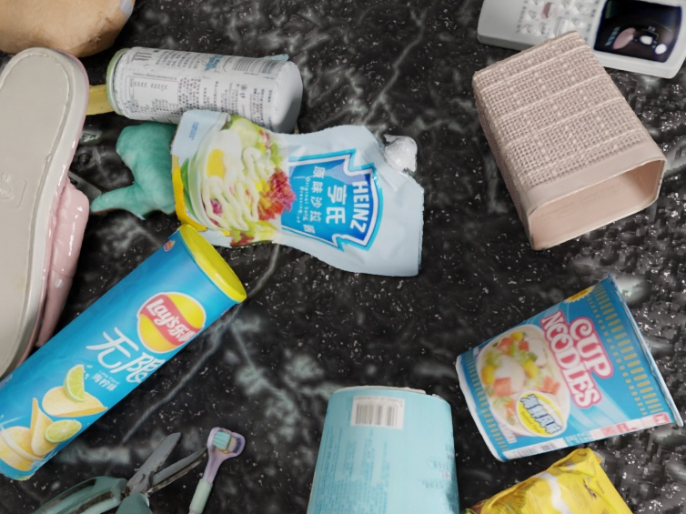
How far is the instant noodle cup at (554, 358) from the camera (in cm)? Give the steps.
Edges: (478, 431), (647, 349)
True size across the line of sight: about 11.6 cm
Apparent size = sqrt((647 - 478)^2 + (431 - 349)^2) = 188 px
Focal length: about 830 px
Distance = focal length * true size / apparent size = 830 * 11.6 / 188 = 51.2 cm
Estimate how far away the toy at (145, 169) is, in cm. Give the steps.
Edges: (142, 123), (141, 218)
True size across the line of sight: about 7.7 cm
Apparent size = sqrt((142 - 141)^2 + (218 - 123)^2) = 95 px
Distance = focal length * true size / apparent size = 830 * 7.7 / 95 = 67.3 cm
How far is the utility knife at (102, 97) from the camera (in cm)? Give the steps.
Edges: (86, 113), (288, 55)
True size across the line of sight: about 17.8 cm
Apparent size = sqrt((288 - 86)^2 + (113 - 55)^2) = 210 px
Distance = focal length * true size / apparent size = 830 * 17.8 / 210 = 70.4 cm
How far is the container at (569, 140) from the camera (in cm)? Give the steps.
Edges: (533, 46), (608, 225)
True size across the line of sight: about 13.1 cm
Apparent size = sqrt((608 - 533)^2 + (225 - 46)^2) = 194 px
Distance = focal length * true size / apparent size = 830 * 13.1 / 194 = 56.0 cm
